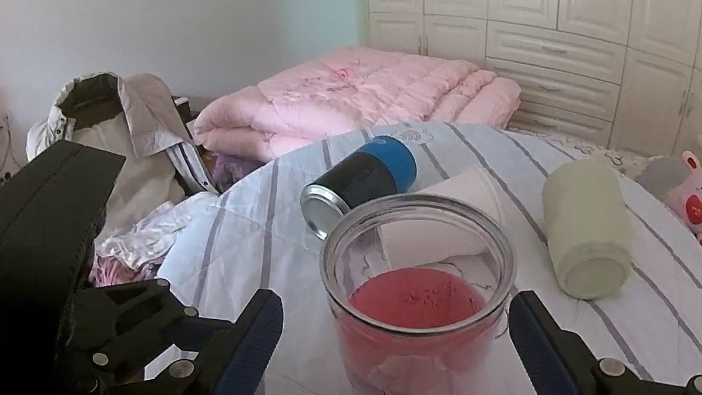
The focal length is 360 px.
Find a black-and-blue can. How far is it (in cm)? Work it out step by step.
Location: (382, 168)
Endpoints: (303, 215), (410, 152)
Size in the image = √((410 - 303)² + (215 - 152)²) = 124 px
Physical size ≈ 11.9 cm
Depth = focal length · physical size / size in the image = 360 · 11.9 / 124 = 34.5 cm
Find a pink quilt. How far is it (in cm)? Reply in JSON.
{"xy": [353, 89], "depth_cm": 120.5}
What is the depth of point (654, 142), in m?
1.58
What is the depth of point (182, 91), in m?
2.11
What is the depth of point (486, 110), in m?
1.23
